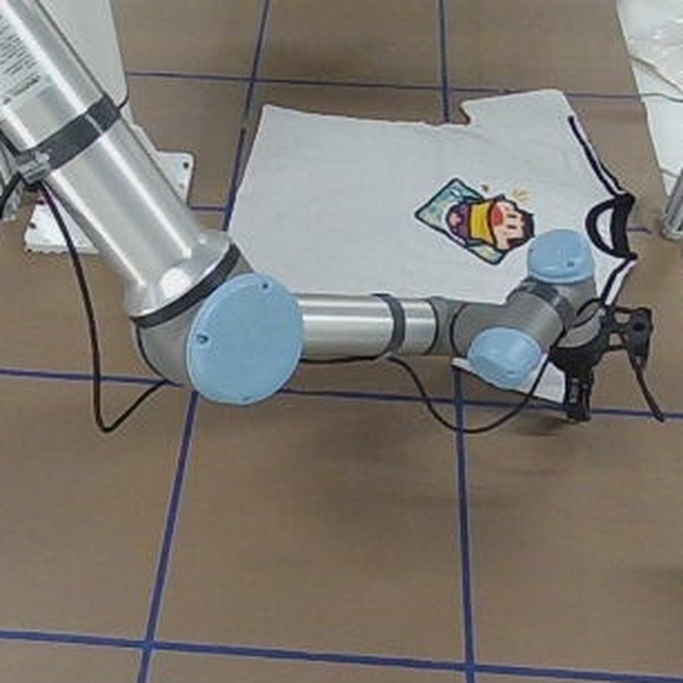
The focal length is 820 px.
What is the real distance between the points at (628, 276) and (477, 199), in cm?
30.4
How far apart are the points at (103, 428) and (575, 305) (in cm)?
67.1
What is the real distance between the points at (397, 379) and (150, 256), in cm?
63.7
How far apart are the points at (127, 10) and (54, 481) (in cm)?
122.7
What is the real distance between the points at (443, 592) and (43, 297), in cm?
80.2
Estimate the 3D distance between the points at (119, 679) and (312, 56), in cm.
135.7
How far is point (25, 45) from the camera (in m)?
0.599
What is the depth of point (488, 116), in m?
1.631
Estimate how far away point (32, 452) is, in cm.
118.3
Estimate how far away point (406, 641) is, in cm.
102.6
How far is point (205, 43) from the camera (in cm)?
178.2
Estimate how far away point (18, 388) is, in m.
1.247
